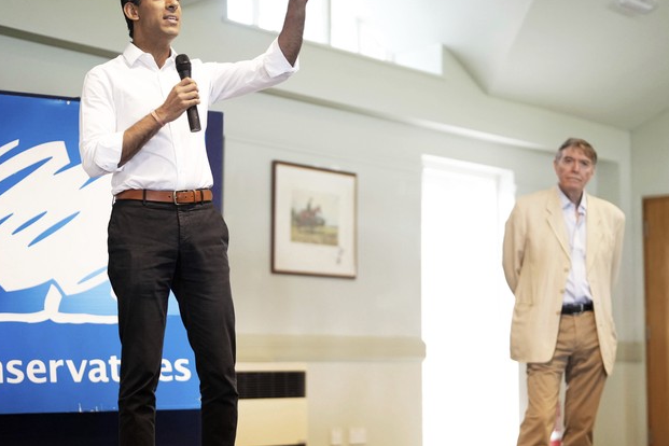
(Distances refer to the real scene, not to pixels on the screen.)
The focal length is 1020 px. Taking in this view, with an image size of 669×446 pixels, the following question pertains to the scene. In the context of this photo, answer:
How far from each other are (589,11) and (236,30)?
7.18ft

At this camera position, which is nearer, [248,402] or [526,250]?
[526,250]

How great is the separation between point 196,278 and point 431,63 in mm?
4218

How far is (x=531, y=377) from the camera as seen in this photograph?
408 centimetres

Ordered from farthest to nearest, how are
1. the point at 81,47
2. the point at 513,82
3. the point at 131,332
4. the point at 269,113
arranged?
1. the point at 513,82
2. the point at 269,113
3. the point at 81,47
4. the point at 131,332

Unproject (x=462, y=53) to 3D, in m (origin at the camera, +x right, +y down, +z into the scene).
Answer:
(0.82, -1.09, 6.58)

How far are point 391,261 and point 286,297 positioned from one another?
2.90 ft

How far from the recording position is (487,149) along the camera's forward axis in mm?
7019

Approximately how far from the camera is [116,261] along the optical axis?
2595 mm

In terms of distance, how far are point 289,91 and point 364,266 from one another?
3.82 feet

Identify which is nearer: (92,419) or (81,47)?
(92,419)

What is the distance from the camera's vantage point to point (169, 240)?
261cm

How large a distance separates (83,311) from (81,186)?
468 mm

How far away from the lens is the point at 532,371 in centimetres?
408

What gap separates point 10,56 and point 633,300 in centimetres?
487

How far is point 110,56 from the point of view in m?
4.99

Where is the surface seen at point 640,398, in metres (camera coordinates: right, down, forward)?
(2.24, 1.28, 7.46)

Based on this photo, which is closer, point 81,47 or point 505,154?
point 81,47

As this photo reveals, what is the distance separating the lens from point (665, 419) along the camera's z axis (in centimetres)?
733

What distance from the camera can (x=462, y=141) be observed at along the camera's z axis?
22.4 feet

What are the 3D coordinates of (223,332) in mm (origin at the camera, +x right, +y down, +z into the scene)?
(-290, 286, 2663)

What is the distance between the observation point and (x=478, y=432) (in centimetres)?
693

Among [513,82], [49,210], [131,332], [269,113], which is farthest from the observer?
[513,82]
